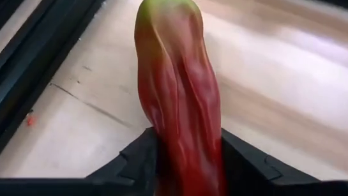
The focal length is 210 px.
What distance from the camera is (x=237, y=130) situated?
0.113 m

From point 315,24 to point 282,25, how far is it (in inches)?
0.77

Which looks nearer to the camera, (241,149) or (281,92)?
(241,149)

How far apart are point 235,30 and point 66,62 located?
0.107 m

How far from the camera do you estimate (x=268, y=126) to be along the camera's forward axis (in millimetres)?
113

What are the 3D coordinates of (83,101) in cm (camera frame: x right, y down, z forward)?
(-5.3, 0.2, 12.1)

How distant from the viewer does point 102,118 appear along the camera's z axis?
0.385 feet

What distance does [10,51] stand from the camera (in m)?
0.117

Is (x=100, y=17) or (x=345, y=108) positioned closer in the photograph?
(x=345, y=108)

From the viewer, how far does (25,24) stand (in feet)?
0.403

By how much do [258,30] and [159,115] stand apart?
0.279 feet

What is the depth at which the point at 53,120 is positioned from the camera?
0.386 ft

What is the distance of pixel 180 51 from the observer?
0.305ft

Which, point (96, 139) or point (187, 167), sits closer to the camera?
point (187, 167)

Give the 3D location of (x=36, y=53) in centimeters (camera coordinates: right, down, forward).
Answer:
(-7.9, -2.6, 11.7)

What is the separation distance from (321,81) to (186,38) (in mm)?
85

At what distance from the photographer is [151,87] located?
0.095 m
